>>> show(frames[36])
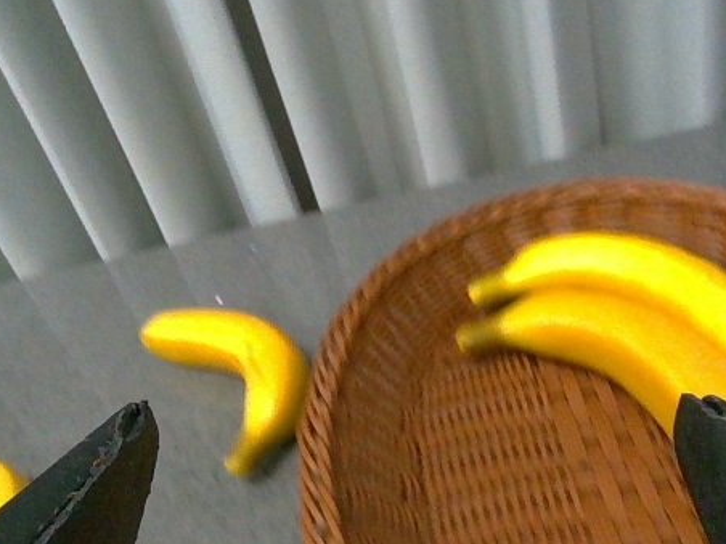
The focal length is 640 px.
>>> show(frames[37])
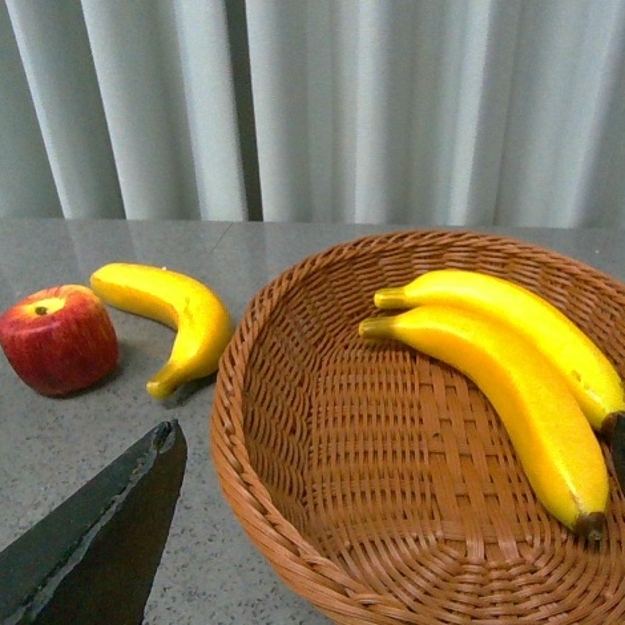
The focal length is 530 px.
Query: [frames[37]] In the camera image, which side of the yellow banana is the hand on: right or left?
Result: Left.
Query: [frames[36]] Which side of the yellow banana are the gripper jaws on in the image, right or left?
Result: Left.
